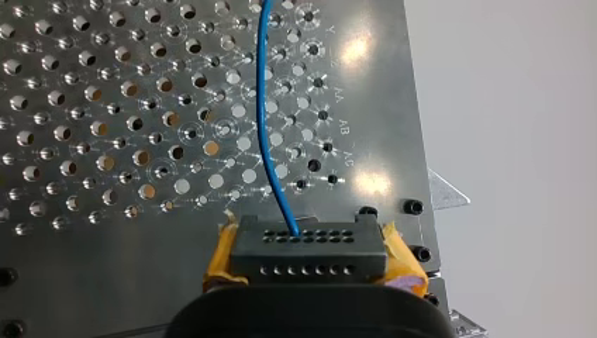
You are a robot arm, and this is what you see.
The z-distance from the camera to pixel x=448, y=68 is 28.7 cm.
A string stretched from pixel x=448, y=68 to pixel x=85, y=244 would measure 25.4 cm.
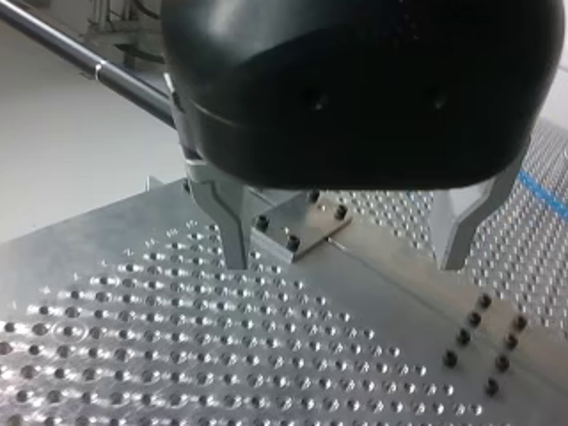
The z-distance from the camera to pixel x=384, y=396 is 31.5 cm.
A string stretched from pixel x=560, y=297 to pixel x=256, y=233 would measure 27.8 cm.
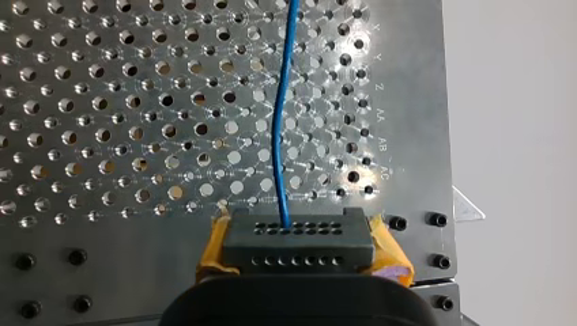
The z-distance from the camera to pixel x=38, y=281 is 25.7 cm.
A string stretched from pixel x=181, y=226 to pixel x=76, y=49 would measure 12.8 cm.
